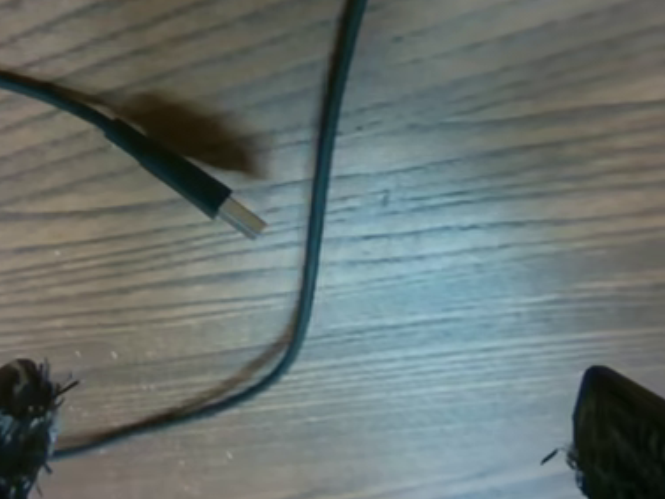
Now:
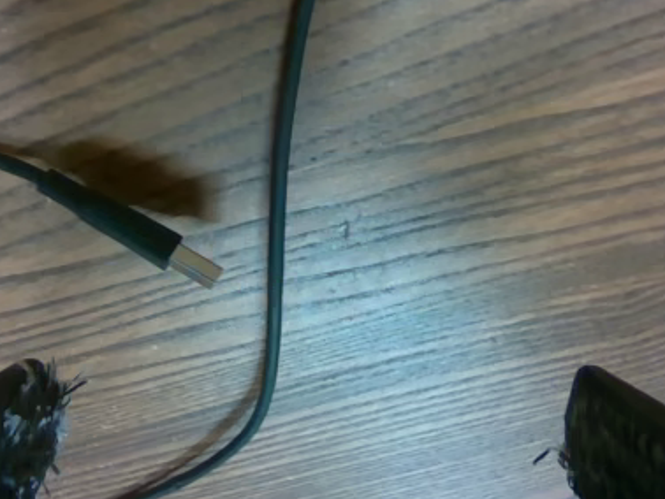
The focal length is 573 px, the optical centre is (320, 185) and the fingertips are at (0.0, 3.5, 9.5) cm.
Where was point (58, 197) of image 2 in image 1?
[122, 144]
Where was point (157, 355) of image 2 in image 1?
[200, 295]
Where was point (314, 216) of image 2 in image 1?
[355, 182]
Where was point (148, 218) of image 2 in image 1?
[201, 171]
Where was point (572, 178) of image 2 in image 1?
[614, 168]
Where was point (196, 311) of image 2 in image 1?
[238, 259]
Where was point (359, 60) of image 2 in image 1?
[413, 37]
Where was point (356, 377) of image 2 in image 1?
[382, 335]
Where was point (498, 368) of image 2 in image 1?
[520, 342]
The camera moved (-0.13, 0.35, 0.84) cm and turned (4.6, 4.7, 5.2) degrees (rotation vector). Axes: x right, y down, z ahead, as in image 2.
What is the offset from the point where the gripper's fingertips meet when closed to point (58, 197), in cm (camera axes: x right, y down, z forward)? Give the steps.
Match in image 1: (122, 144)
Lens distortion: small
With the camera's turn undone = (122, 144) rotated by (-4.6, -4.7, -5.2) degrees = (67, 210)
Disparity in y = 210 - 197 = 13 px
Pixels from centre = 210 - 185 = 25 px
Depth = (focal length * move down - pixels from centre * move ahead) / disparity = (573 * 0.35 - 25 * 0.84) / 13 = (200.55 - 21) / 13 = 179.55 / 13 = 13.8 cm
Right of the camera = (x - centre x) * depth / focal length = (58 - 320) * 13.8 / 573 = -6.3 cm
Down from the camera = (y - centre y) * depth / focal length = (197 - 185) * 13.8 / 573 = 0.3 cm
From the fingertips = (right, down, depth) - fingertips = (-6.3, 0.3, 13.8) - (0.0, 3.5, 9.5) = (-6.3, -3.2, 4.3) cm
Between the fingers? no
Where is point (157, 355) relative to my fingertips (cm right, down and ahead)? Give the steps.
Match in image 1: (200, 295)
Lens distortion: small
With the camera's turn undone = (200, 295) rotated by (-4.6, -4.7, -5.2) degrees = (160, 359)
Disparity in y = 359 - 355 = 4 px, too small to triangulate
Depth: about 17.6 cm
Right of the camera = (x - centre x) * depth / focal length = (157 - 320) * 17.6 / 573 = -5.0 cm
Down from the camera = (y - centre y) * depth / focal length = (355 - 185) * 17.6 / 573 = 5.2 cm
From the fingertips = (right, down, depth) - fingertips = (-5.0, 5.2, 17.6) - (0.0, 3.5, 9.5) = (-5.0, 1.7, 8.1) cm
Between the fingers? no
